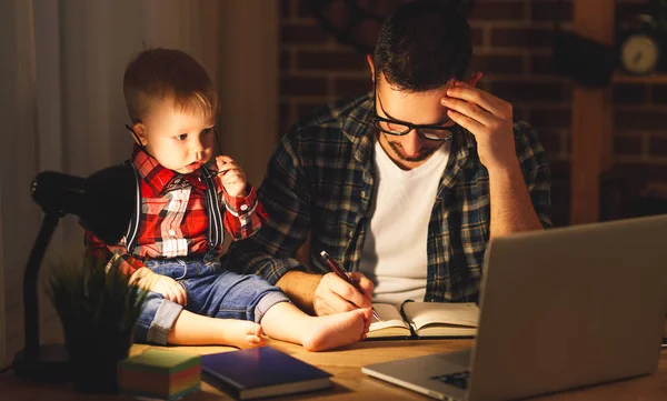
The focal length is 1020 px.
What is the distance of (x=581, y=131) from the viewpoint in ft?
9.55

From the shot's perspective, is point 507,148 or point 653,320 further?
point 507,148

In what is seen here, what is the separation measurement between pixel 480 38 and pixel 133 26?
1519 millimetres

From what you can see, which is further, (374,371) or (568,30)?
(568,30)

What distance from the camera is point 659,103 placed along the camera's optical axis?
10.4ft

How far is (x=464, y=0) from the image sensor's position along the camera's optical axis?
313 centimetres

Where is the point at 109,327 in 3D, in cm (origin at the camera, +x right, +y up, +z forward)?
(-29, -16, 131)

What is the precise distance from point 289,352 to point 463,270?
0.68 metres

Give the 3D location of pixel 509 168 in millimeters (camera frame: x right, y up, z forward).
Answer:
(327, 60, 1882)

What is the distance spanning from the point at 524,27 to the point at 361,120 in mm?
1291

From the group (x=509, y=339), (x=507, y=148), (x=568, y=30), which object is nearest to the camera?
(x=509, y=339)

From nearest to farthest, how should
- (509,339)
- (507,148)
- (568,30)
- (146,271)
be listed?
(509,339), (146,271), (507,148), (568,30)

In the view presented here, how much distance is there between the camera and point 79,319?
1.31 metres

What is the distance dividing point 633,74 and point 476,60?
0.51 m

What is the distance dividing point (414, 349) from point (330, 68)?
1.84m

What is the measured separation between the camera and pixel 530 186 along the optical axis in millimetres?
2096

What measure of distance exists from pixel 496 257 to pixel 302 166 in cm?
93

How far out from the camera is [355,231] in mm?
2037

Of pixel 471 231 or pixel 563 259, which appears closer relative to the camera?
pixel 563 259

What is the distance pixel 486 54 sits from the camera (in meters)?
3.19

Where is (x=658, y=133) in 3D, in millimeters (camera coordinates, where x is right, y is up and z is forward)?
(1015, 208, 3168)

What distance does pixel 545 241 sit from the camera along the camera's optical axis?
1224 mm

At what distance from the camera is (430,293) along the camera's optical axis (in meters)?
2.04
